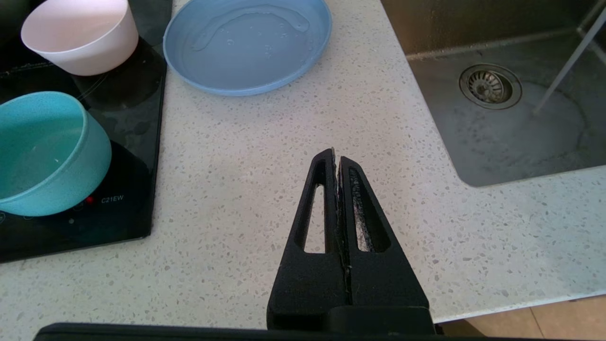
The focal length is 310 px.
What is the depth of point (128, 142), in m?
0.34
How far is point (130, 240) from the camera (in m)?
0.29
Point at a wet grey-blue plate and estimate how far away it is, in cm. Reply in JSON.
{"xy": [245, 45], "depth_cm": 39.2}
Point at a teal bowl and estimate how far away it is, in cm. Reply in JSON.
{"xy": [55, 147], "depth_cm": 32.7}
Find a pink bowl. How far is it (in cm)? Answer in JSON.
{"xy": [78, 32], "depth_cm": 39.6}
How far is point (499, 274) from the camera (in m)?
0.25
